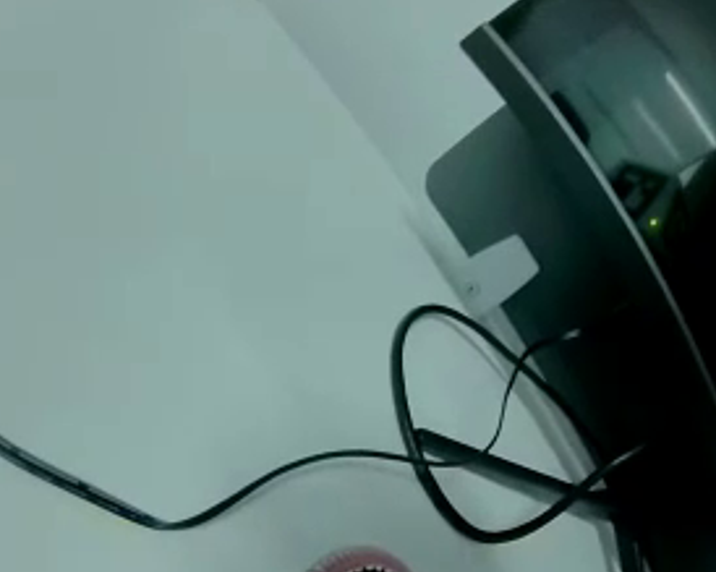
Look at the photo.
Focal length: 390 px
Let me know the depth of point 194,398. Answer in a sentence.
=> Looking through the camera, point 194,398 is about 11.1 cm away.
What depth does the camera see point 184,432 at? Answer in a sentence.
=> The z-distance from the camera to point 184,432 is 10.3 cm.
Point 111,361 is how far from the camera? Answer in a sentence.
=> Point 111,361 lies at roughly 10.2 cm from the camera.
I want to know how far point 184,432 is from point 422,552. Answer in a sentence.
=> As the crow flies, point 184,432 to point 422,552 is 9.6 cm.
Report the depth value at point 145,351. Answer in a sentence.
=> The camera sees point 145,351 at a depth of 11.1 cm.
